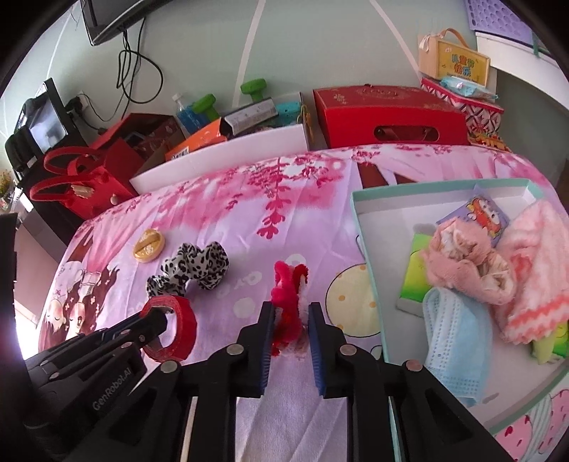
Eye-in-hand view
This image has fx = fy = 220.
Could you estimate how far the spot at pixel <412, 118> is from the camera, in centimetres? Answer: approximately 32.2 cm
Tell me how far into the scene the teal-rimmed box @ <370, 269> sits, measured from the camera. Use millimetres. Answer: approximately 148 mm
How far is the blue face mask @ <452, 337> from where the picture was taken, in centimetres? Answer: approximately 9.2 cm
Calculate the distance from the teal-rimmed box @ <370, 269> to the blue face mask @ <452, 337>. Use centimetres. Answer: approximately 7.5 cm
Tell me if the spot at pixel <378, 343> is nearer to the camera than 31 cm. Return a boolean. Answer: true
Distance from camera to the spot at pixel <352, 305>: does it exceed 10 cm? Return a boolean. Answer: true
